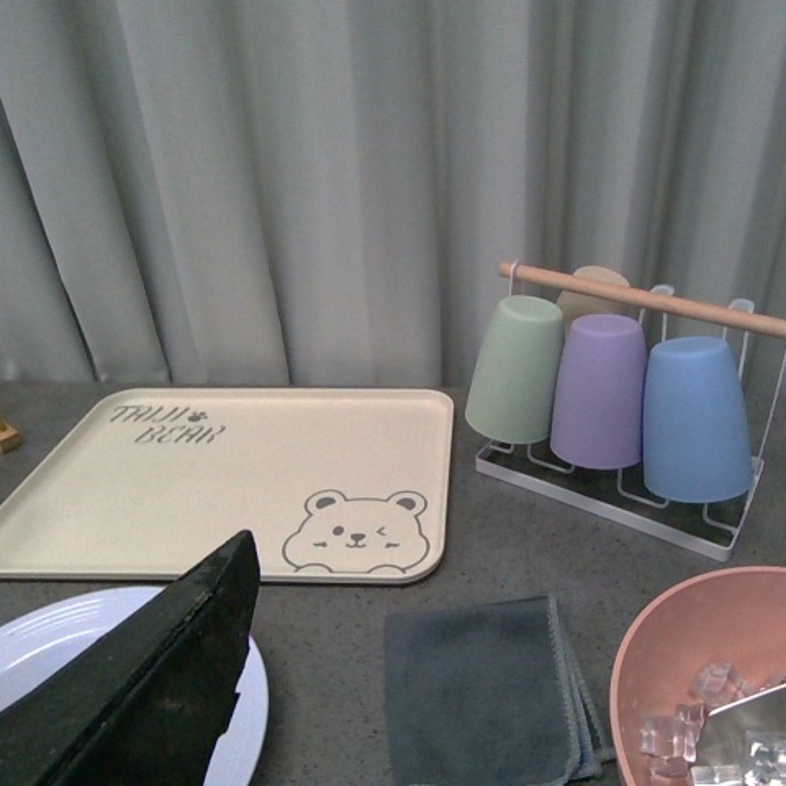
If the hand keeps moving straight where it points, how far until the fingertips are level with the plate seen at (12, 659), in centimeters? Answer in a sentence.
The fingertips would draw even with the plate seen at (12, 659) after a forward move of 19.4 cm.
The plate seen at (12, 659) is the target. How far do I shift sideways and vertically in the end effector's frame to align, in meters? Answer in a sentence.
Aligning the claw with the plate seen at (12, 659) in the gripper's own frame takes 0.291 m left and 0.275 m down.
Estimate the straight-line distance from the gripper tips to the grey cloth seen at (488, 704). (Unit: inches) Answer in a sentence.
Measured at the fingertips, my distance to the grey cloth seen at (488, 704) is 13.2 in.
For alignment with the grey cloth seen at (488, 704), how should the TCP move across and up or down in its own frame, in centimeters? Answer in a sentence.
To center the grey cloth seen at (488, 704) on the tool axis, the gripper moves 0.9 cm right and 28.7 cm down.
